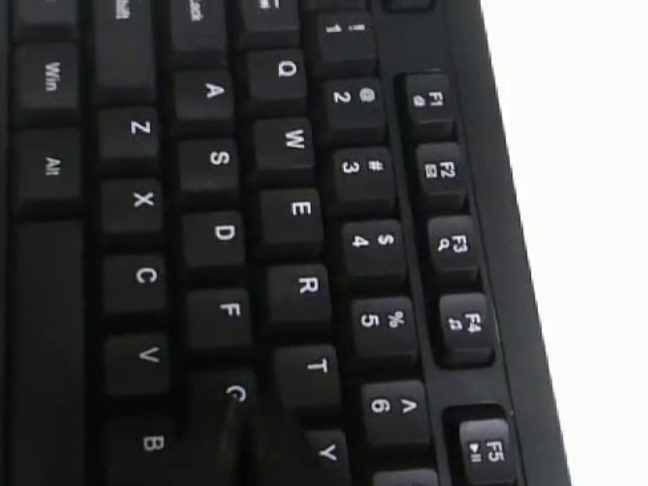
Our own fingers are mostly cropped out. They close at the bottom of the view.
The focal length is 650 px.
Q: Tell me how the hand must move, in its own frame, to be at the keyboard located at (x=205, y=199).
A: Left by 0.3 inches, up by 1.5 inches and forward by 2.2 inches.
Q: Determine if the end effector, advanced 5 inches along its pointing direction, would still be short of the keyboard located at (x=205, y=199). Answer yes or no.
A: No.
